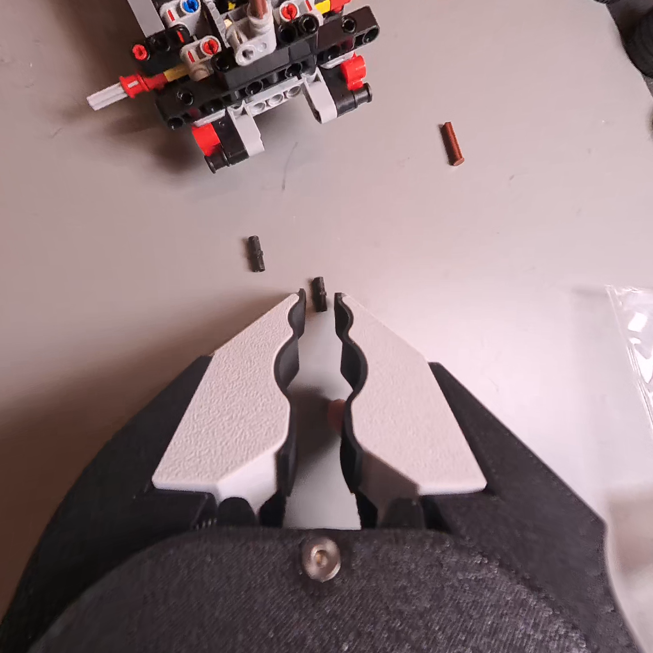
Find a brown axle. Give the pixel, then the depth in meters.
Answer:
[453, 143], 0.179 meters

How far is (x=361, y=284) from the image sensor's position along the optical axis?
16.4cm

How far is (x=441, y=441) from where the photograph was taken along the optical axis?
0.237 feet

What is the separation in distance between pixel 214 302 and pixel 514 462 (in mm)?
127

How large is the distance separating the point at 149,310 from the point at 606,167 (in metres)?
0.273

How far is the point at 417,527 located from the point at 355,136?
6.99 inches

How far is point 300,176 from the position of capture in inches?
6.47

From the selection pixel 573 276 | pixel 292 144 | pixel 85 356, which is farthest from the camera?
pixel 573 276

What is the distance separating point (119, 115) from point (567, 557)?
0.696 ft

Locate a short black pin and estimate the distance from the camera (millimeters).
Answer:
(319,294), 158 millimeters

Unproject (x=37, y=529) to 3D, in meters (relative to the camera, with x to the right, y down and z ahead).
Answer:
(-0.111, 0.077, 0.126)

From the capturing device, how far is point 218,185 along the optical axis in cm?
15.5

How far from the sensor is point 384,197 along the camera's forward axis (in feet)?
0.565

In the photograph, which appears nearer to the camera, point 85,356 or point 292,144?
point 85,356

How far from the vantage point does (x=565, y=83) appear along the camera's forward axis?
0.206 metres

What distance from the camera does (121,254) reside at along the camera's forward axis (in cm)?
14.3

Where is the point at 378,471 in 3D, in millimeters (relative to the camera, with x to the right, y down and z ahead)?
(11, 30, 69)

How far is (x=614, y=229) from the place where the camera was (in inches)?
7.88

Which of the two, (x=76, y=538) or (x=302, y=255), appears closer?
(x=76, y=538)
